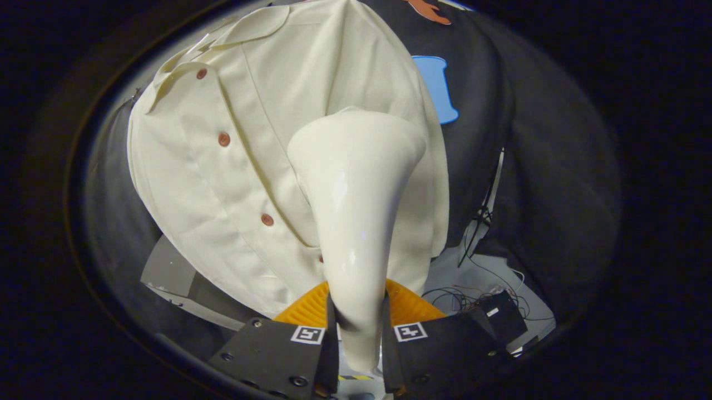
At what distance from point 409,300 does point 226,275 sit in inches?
10.99

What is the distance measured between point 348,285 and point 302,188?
0.108 m

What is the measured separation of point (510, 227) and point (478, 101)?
33.24 inches

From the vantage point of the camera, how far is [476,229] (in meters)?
1.149

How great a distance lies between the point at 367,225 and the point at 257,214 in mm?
131

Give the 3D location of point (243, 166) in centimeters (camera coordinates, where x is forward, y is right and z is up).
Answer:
(14.1, -10.8, 4.3)

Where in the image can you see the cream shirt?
(250, 139)

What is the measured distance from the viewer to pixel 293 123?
0.132 m

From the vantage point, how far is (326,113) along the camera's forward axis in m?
0.137

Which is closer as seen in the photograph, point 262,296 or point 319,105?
point 319,105

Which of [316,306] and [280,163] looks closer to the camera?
[316,306]

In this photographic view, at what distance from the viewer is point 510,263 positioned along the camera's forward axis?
0.934 metres

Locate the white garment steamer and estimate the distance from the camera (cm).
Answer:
(356, 184), 9.3 cm

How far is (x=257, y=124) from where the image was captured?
0.413 ft

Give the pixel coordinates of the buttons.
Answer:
(223, 139)

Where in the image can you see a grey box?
[167, 272]

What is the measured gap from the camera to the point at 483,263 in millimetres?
1094

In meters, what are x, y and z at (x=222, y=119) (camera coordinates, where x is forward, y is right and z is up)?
(0.112, -0.126, 0.093)

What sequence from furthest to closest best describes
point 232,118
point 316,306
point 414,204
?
point 414,204
point 232,118
point 316,306

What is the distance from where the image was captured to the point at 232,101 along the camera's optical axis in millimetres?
106

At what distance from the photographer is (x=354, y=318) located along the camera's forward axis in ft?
0.309
